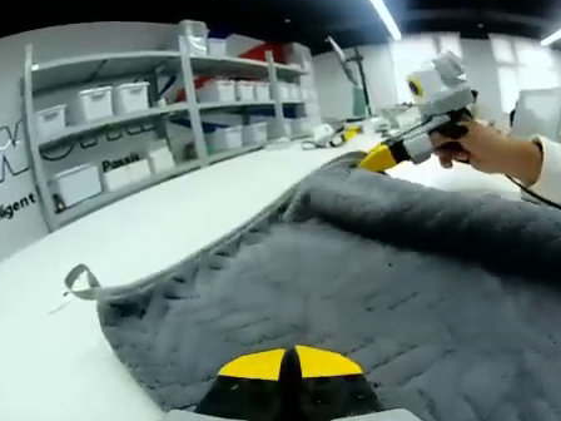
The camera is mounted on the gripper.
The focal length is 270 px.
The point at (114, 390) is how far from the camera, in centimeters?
10.6 centimeters

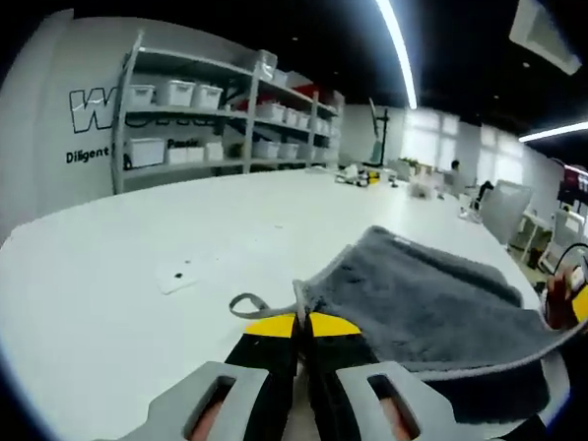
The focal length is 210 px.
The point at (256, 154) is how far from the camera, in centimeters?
306.2 centimeters

